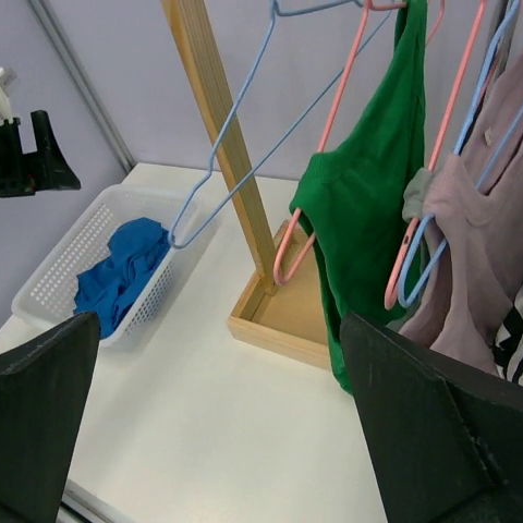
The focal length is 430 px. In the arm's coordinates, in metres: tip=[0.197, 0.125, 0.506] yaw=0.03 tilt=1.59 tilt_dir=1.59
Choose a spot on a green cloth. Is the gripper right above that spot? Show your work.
Green cloth: at (348, 196)
Spot straight below the gripper: below the image
Offset right in the image ≈ 0.073 m
Offset up in the image ≈ 0.189 m
Image right, in the arm's axes = (cos(yaw), sin(yaw)) = (cos(0.03), sin(0.03)) = (1.000, 0.030)
Image up, in the arm's axes = (-sin(yaw), cos(yaw)) = (-0.030, 1.000)
Move = offset right · image right + offset up · image up = 0.073 · (1.000, 0.030) + 0.189 · (-0.030, 1.000) = (0.067, 0.191) m
New position = tip + move = (0.197, 0.125) + (0.067, 0.191) = (0.264, 0.316) m
Length of the move = √(0.067² + 0.191²) = 0.202 m
Lined up (within 0.02 m)? 0.202 ≥ 0.02, so no
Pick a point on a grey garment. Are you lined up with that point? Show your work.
Grey garment: at (413, 196)
Spot straight below the gripper: below the image
Offset right in the image ≈ 0.113 m
Offset up in the image ≈ 0.149 m
Image right, in the arm's axes = (cos(yaw), sin(yaw)) = (cos(0.03), sin(0.03)) = (1.000, 0.030)
Image up, in the arm's axes = (-sin(yaw), cos(yaw)) = (-0.030, 1.000)
Move = offset right · image right + offset up · image up = 0.113 · (1.000, 0.030) + 0.149 · (-0.030, 1.000) = (0.109, 0.152) m
New position = tip + move = (0.197, 0.125) + (0.109, 0.152) = (0.306, 0.277) m
Length of the move = √(0.109² + 0.152²) = 0.187 m
Lined up (within 0.02 m)? 0.187 ≥ 0.02, so no
